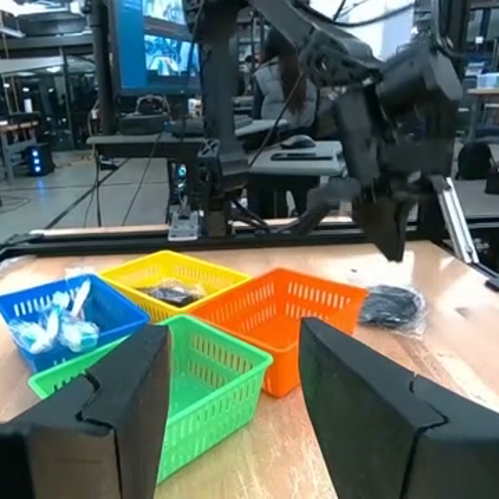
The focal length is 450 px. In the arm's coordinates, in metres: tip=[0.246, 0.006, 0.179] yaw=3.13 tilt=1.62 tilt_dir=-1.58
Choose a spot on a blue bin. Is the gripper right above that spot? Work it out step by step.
Blue bin: at (114, 304)
Spot straight below the gripper: below the image
Error right in the image ≈ -0.101 m
Error up in the image ≈ 0.324 m
Image right, in the arm's axes = (cos(yaw), sin(yaw)) = (cos(3.13), sin(3.13)) = (-1.000, 0.012)
Image up, in the arm's axes = (-sin(yaw), cos(yaw)) = (-0.012, -1.000)
Move = error right × image right + error up × image up = -0.101 × (-1.000, 0.012) + 0.324 × (-0.012, -1.000) = (0.097, -0.325) m
Target = tip + move = (0.246, 0.006) + (0.097, -0.325) = (0.343, -0.319) m
Distance to move = √(0.097² + (-0.325)²) = 0.339 m
Lined up (within 0.02 m)? 0.339 ≥ 0.02, so no
